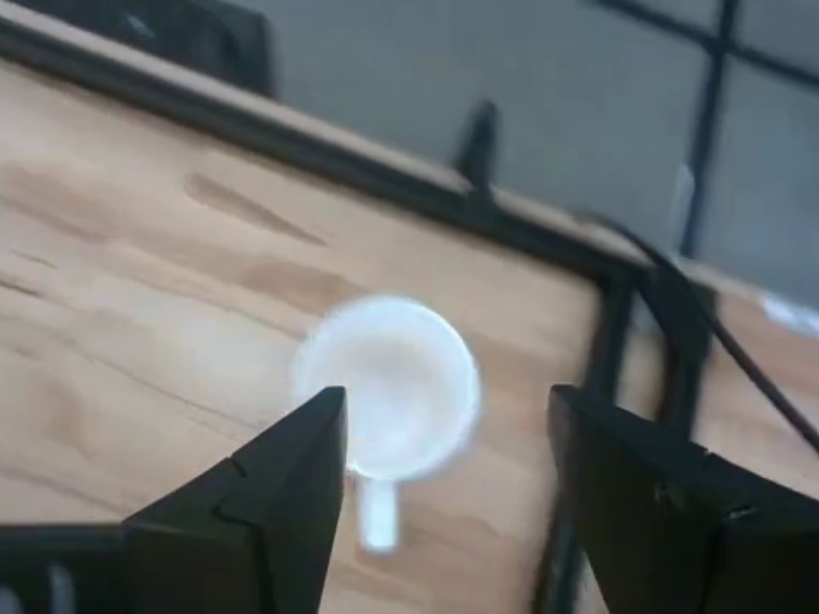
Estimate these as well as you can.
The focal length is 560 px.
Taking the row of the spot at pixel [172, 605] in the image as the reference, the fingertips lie above it.
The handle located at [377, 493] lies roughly 24.6 cm from the fingertips.
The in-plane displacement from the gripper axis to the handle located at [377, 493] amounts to 2.2 cm to the left and 16.7 cm down.
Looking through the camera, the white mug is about 29.2 cm away.
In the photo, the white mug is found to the left of the gripper.
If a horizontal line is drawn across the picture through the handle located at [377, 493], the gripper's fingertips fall above it.
